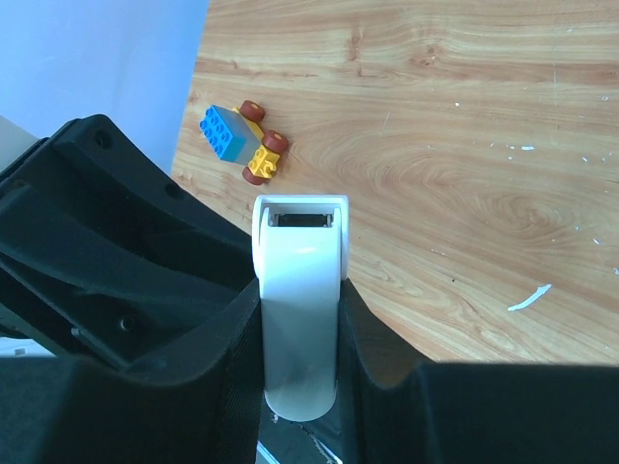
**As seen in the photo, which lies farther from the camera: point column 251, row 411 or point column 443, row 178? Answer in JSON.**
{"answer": "point column 443, row 178"}

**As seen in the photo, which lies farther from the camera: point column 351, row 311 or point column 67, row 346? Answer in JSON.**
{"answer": "point column 67, row 346"}

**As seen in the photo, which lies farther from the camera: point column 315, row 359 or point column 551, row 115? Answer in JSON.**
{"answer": "point column 551, row 115"}

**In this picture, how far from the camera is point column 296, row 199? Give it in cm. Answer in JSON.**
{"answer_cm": 12.3}

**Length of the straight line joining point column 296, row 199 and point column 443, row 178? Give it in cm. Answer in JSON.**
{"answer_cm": 25.3}

